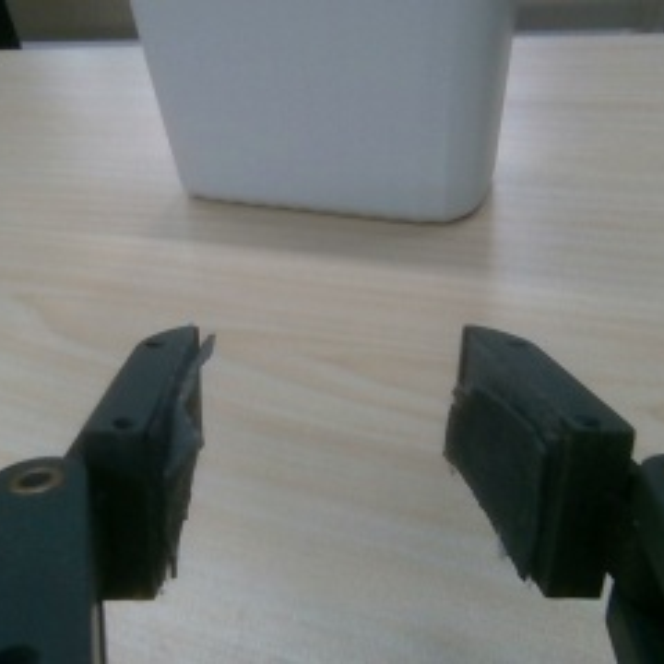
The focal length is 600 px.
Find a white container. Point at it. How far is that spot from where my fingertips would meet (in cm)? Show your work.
Where the fingertips would meet: at (323, 378), depth ≈ 11.2 cm
White container: at (330, 98), depth ≈ 22.1 cm
Ahead = object depth - fingertip depth = 22.1 - 11.2 = 10.9 cm
Right of the fingertips ≈ 1.2 cm
Down from the fingertips ≈ -9.6 cm
Distance = √(ahead² + right² + down²) = √(10.9² + 1.2² + (-9.6)²) = 14.6 cm
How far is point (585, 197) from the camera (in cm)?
25.1
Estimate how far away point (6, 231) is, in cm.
29.6
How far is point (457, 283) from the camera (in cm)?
22.0
